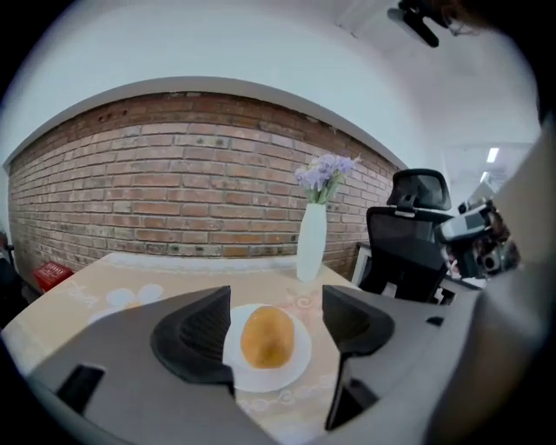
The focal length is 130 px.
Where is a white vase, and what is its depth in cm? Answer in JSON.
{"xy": [311, 242], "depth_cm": 32.4}
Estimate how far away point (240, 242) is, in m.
0.585
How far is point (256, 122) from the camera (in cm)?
52.0
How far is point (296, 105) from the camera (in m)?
0.488
